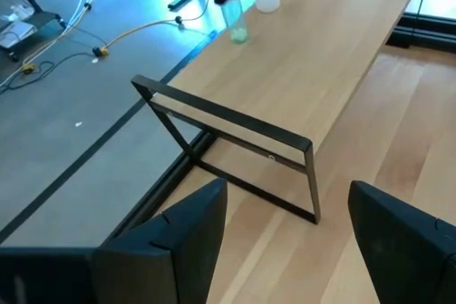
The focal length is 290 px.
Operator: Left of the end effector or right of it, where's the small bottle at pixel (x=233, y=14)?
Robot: left
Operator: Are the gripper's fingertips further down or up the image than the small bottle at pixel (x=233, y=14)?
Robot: Down.
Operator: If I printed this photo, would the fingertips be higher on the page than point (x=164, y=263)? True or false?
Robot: True.
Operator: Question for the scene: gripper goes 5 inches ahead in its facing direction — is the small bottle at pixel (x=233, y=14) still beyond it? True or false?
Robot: True.
